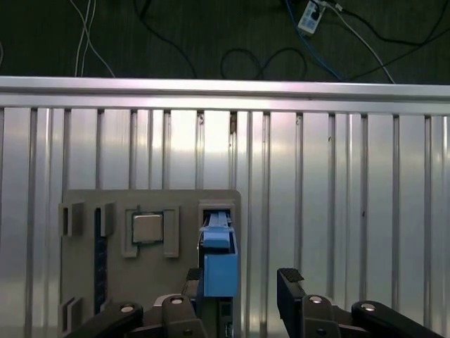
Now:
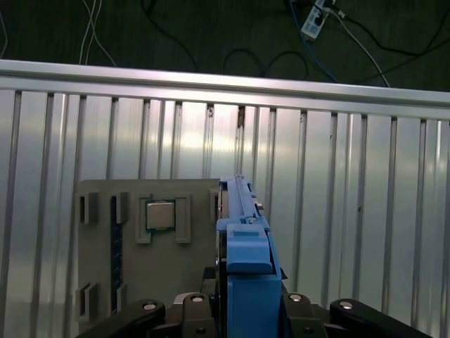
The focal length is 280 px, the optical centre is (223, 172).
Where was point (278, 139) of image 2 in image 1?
[273, 144]
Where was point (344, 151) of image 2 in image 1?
[344, 153]
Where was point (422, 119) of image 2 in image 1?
[426, 115]
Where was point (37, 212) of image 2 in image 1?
[26, 231]
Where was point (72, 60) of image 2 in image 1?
[67, 70]
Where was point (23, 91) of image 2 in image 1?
[6, 107]
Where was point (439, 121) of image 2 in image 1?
[445, 117]
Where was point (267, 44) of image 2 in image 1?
[264, 42]
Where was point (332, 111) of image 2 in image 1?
[329, 112]
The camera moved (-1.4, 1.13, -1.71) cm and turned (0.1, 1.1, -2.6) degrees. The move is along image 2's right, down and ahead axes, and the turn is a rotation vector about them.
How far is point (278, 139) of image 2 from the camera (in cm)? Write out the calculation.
Same point in image 1: (273, 144)
Lens distortion: small
Corrected for the turn = (273, 144) rotated by (-0.1, -1.1, 2.6) degrees = (269, 147)
Disparity in x = 269 - 278 = -9 px, too small to triangulate
Depth: about 35.6 cm
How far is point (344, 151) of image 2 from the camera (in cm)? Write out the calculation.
Same point in image 1: (344, 153)
Lens distortion: small
Corrected for the turn = (344, 153) rotated by (-0.1, -1.1, 2.6) degrees = (338, 159)
Disparity in y = 159 - 151 = 8 px, too small to triangulate
Depth: about 36.1 cm
